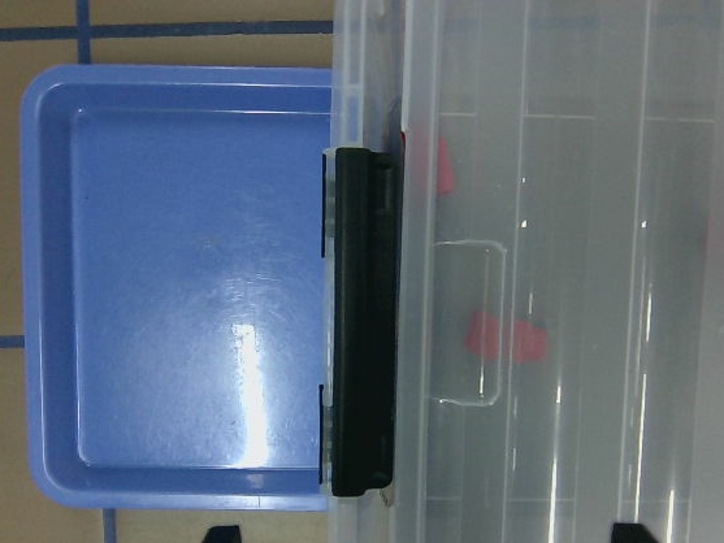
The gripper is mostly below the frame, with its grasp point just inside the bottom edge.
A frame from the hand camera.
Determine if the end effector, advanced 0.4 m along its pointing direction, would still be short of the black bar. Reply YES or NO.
NO
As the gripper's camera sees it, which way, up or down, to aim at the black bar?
Up
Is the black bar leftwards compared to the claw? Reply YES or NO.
YES
